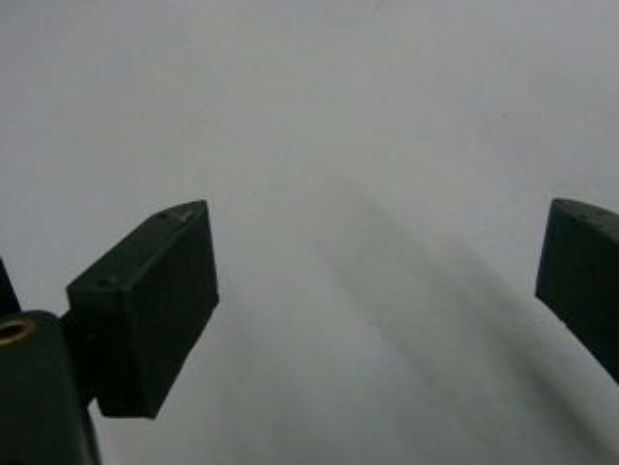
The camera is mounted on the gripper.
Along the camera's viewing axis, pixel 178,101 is 20.4 cm out.
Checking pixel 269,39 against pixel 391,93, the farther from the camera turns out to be pixel 269,39.
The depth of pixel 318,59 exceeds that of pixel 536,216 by 5.9 cm.
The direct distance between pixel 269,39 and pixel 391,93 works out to 7.2 cm.
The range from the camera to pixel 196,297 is 9.3 cm.
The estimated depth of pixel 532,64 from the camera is 14.9 cm.
